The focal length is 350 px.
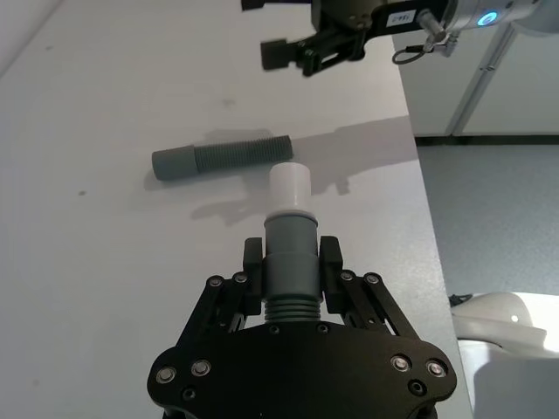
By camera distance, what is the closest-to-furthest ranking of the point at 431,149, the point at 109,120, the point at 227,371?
the point at 227,371, the point at 109,120, the point at 431,149

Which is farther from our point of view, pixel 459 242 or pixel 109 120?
pixel 459 242

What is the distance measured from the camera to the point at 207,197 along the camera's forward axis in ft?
1.003

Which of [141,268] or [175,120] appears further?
[175,120]

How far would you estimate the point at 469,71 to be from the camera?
3.339 ft

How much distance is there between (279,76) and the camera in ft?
1.441

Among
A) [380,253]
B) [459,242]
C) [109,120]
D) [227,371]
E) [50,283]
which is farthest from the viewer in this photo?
[459,242]

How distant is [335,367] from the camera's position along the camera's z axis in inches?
3.78

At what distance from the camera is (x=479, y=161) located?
4.218 ft

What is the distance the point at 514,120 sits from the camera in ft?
3.703

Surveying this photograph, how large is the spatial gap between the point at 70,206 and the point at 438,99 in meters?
1.131

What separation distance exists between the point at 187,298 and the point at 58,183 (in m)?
0.158

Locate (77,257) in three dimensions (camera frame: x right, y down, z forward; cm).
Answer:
(-14.7, 3.5, 24.9)

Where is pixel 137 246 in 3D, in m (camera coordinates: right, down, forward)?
(-0.108, 0.028, 0.263)

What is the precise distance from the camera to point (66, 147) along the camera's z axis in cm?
32.2

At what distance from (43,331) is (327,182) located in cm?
25.3

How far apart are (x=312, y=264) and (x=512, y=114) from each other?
126.4cm

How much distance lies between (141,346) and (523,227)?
4.039 feet

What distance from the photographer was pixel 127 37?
0.470m

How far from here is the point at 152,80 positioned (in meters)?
0.412

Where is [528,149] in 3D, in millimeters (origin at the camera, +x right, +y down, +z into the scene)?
(1009, -246, 1373)

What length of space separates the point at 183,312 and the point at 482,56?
111.5 centimetres

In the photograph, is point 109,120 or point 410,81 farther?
point 410,81
